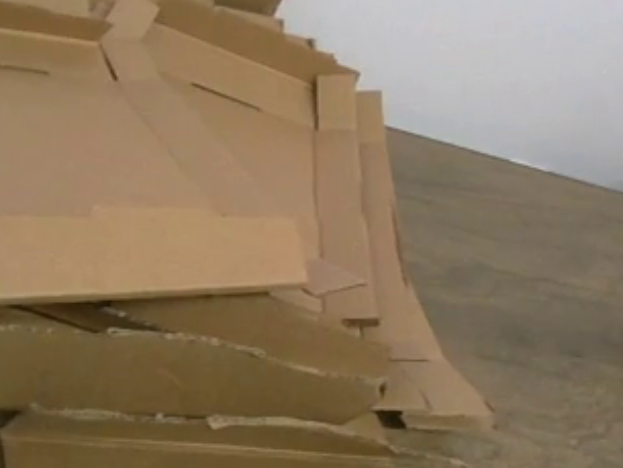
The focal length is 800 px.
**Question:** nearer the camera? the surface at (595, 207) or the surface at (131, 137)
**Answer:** The surface at (131, 137).

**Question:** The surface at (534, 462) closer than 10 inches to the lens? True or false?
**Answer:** False.

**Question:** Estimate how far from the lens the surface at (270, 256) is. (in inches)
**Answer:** 12.6 inches.

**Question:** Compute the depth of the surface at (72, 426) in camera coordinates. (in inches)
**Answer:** 11.5 inches.

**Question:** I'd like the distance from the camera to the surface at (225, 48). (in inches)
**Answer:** 21.9 inches.

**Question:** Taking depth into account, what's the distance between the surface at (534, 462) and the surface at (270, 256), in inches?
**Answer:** 8.2 inches.

